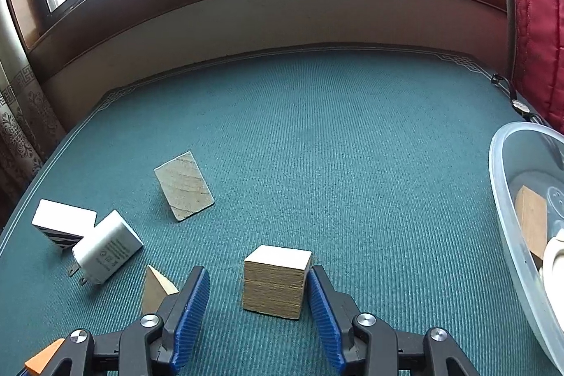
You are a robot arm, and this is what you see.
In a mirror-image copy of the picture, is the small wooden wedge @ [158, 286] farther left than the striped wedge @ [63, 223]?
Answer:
yes
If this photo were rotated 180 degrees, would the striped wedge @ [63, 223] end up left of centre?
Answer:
no
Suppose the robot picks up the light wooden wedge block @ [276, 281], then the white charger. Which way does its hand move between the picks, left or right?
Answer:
left
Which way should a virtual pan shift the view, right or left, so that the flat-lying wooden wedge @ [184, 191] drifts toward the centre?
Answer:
left
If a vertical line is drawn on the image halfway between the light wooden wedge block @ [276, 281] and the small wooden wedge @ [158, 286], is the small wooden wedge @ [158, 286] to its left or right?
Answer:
left
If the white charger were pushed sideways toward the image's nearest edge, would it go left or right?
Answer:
left
